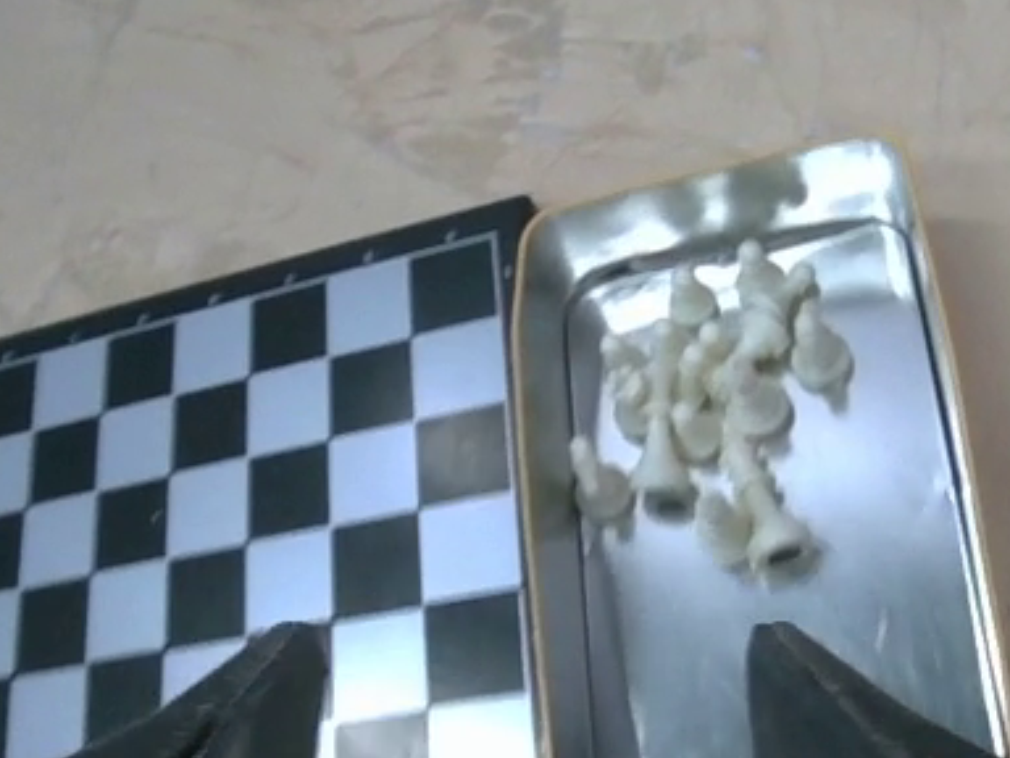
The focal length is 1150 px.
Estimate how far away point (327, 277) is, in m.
0.410
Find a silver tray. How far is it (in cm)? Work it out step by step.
Position in the image: (643, 680)
Endpoints: (527, 535), (968, 463)
Size in the image = √((968 - 527)² + (535 - 463)²) = 447 px
Physical size ≈ 13.0 cm
Distance from the camera = focal length × physical size / size in the image = 1150 × 13.0 / 447 = 33.4 cm
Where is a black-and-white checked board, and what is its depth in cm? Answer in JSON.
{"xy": [193, 469], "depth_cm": 40.2}
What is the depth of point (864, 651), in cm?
32.4
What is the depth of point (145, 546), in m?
0.398
